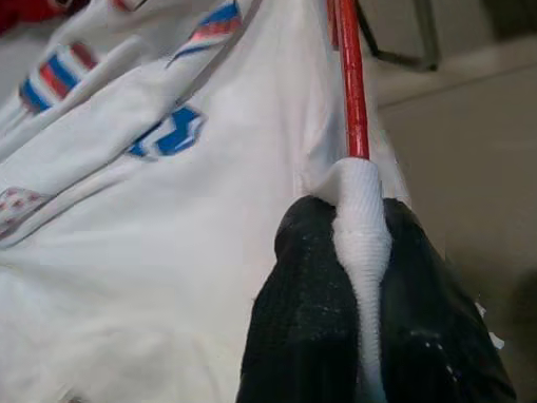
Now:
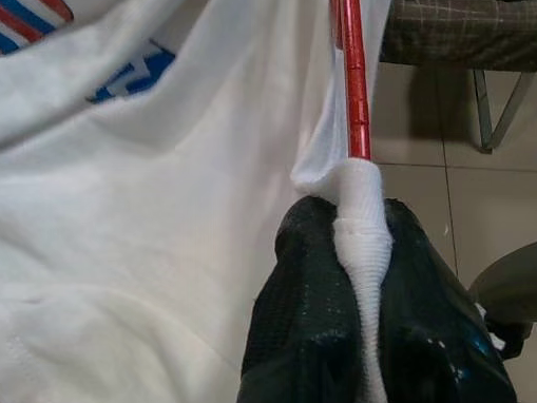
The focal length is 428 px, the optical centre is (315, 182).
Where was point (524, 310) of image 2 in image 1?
out of view
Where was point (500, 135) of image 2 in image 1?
out of view
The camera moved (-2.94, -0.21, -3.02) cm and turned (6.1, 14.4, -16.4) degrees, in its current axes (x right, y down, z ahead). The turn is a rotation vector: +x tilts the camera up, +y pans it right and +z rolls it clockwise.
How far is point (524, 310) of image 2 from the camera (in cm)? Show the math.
In image 1: out of view, so can't triangulate
Depth by eye ≈ 47.4 cm
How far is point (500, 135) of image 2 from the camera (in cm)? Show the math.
In image 1: out of view, so can't triangulate
Depth by eye ≈ 113.0 cm
